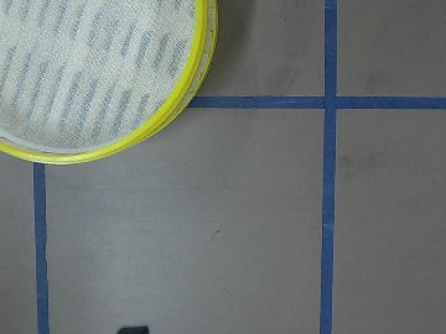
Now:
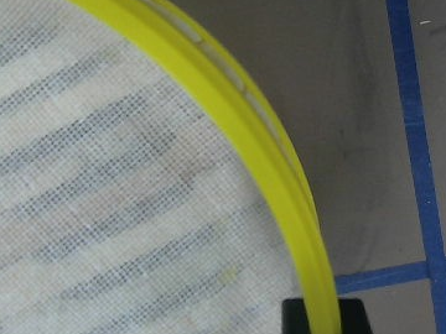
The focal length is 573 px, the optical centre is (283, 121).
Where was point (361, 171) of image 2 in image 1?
[293, 31]
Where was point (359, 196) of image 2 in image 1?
[290, 46]
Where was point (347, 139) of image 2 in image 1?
[288, 9]
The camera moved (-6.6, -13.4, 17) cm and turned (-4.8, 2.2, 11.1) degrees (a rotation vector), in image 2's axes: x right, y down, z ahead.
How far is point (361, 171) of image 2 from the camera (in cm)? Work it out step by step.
In image 1: (293, 31)
Lens distortion: small
Without the rotation = (293, 31) rotated by (4.8, -2.2, -11.1) degrees = (249, -17)
Disparity in y = -17 − 171 = -188 px
Pixels from centre = -17 − 121 = -138 px
Depth = (focal length × move down − pixels from centre × move ahead) ÷ disparity = (573 × (-13.4) − (-138) × 17) ÷ (-188) = (-7678.2 − (-2346)) ÷ (-188) = -5332.2 ÷ (-188) = 28.4 cm
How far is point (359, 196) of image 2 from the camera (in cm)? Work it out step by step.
In image 1: (290, 46)
Lens distortion: small
Without the rotation = (290, 46) rotated by (4.8, -2.2, -11.1) degrees = (249, -1)
Disparity in y = -1 − 196 = -197 px
Pixels from centre = -1 − 121 = -122 px
Depth = (focal length × move down − pixels from centre × move ahead) ÷ disparity = (573 × (-13.4) − (-122) × 17) ÷ (-197) = (-7678.2 − (-2074)) ÷ (-197) = -5604.2 ÷ (-197) = 28.4 cm
